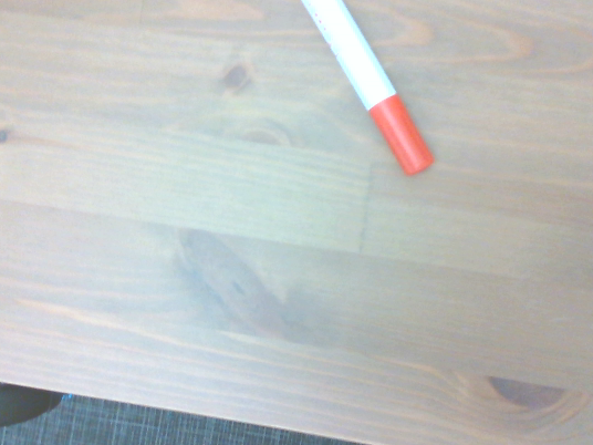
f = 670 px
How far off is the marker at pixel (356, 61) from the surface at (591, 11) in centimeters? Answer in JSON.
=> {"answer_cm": 11.3}
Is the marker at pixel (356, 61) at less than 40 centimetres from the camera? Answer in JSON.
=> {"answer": true}
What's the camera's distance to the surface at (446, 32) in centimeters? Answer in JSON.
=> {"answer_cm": 31.8}
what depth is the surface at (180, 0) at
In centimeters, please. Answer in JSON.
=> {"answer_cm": 32.2}
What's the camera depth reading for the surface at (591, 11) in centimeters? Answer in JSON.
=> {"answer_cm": 31.6}
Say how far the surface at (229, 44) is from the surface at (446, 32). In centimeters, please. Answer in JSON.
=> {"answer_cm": 10.3}
